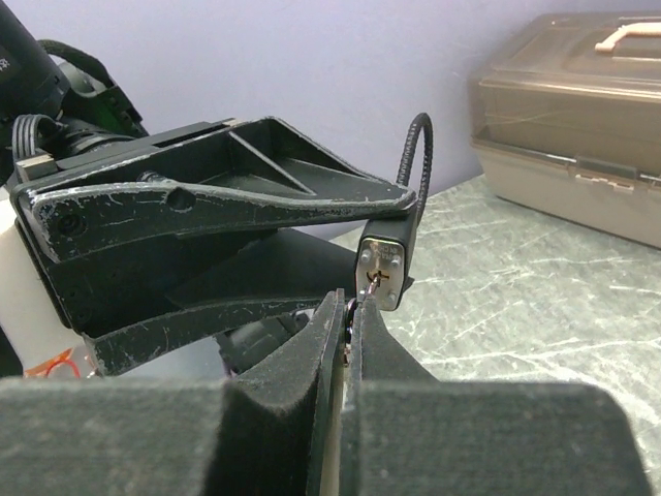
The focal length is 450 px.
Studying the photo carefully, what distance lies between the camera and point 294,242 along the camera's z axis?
0.205 meters

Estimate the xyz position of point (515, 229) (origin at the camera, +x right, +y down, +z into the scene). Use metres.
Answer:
(0.275, -0.027, 0.641)

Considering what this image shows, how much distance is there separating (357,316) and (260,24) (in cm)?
59.3

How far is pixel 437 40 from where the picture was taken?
2.133 ft

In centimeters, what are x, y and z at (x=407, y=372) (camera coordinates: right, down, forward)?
(1.4, 2.2, 7.9)

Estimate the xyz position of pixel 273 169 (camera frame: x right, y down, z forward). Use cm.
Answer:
(-2.2, -3.1, 17.8)

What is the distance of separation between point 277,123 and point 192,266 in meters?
0.071

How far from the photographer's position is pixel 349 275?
18.5cm

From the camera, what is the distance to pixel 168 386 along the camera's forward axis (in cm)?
3.4

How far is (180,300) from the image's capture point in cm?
18.3

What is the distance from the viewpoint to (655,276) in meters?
0.499

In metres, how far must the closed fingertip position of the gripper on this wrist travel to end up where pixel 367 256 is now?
0.018

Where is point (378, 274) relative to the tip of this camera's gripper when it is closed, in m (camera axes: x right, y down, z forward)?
(0.010, -0.009, 0.009)

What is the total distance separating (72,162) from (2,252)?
0.038 meters

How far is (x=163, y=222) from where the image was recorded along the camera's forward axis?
0.157 metres

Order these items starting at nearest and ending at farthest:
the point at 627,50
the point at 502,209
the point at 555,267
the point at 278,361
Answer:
the point at 278,361, the point at 627,50, the point at 555,267, the point at 502,209

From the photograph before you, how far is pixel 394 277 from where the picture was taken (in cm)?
15.8

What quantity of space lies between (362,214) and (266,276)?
5.2 centimetres

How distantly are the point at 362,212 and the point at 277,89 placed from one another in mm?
558

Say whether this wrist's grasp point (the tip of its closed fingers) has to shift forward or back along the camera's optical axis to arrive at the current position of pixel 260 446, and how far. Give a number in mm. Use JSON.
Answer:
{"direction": "back", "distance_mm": 105}

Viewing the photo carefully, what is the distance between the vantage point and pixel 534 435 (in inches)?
1.17

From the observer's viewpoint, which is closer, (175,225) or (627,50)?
(175,225)

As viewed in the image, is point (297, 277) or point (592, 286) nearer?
point (297, 277)

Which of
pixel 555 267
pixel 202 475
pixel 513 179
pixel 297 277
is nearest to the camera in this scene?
pixel 202 475

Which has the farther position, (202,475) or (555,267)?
(555,267)

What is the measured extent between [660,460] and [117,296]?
462mm

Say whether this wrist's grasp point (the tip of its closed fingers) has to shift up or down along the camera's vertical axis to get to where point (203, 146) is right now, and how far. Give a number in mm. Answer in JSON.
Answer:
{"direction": "up", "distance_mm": 58}
